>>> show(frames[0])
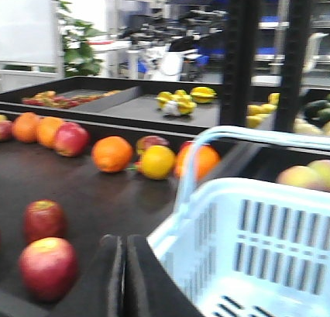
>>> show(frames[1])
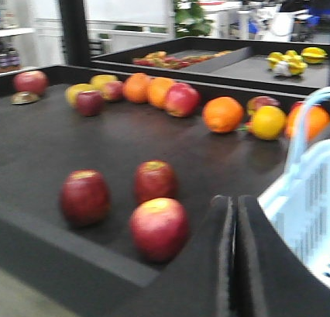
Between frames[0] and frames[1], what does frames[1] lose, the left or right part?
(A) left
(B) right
(B) right
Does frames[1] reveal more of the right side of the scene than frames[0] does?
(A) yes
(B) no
(B) no
